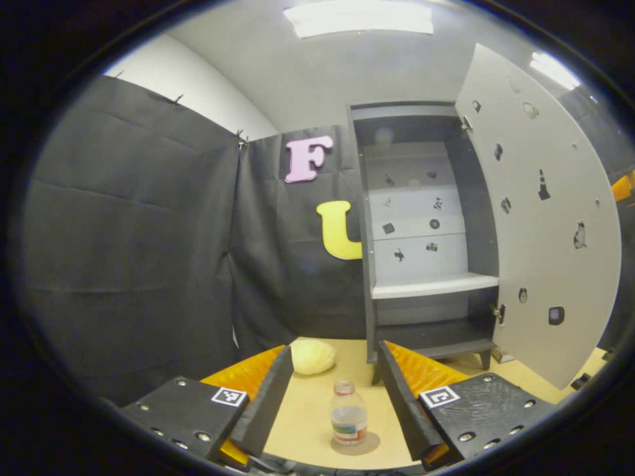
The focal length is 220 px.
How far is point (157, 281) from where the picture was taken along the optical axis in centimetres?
68.5

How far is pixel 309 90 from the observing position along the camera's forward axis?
6.369ft

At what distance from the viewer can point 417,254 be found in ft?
2.425

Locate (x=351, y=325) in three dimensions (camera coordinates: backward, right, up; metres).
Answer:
(-0.945, 0.161, -0.489)

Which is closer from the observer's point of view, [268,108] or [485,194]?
[485,194]

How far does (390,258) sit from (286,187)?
0.715 m

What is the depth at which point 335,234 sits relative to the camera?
99.7cm

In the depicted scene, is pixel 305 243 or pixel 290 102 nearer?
pixel 305 243

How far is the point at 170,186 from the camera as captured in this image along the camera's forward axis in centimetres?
80.3

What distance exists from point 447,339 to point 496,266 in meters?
0.292

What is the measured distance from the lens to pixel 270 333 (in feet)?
3.488

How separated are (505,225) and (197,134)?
4.772 feet

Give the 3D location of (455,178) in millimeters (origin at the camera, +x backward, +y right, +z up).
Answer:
(-696, 556, 279)

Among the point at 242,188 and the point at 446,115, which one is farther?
the point at 242,188

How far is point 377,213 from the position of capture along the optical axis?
31.86 inches

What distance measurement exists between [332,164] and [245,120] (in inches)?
63.23

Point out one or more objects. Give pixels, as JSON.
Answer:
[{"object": "bottle", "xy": [348, 418]}, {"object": "cabinet door", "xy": [541, 218]}, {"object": "round coaster", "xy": [369, 445]}, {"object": "desk", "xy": [309, 410]}]

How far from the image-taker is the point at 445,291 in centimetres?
43.8
